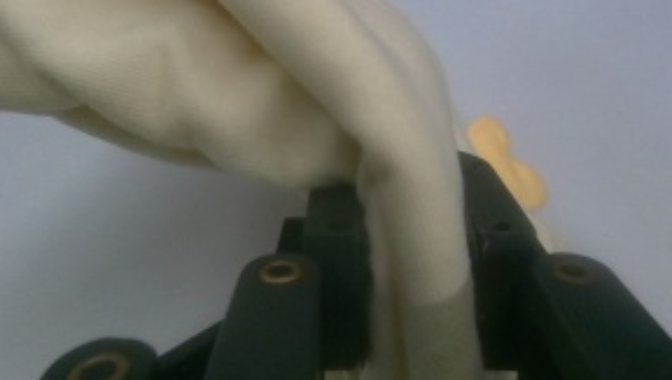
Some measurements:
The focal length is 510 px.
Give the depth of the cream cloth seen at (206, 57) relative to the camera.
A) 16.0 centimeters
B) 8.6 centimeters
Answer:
B
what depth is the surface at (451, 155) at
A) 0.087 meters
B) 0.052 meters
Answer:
A
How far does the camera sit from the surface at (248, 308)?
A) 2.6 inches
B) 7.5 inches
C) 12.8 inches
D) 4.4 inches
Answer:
A
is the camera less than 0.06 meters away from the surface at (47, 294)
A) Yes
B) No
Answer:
B
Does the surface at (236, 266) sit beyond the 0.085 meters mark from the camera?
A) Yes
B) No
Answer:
A
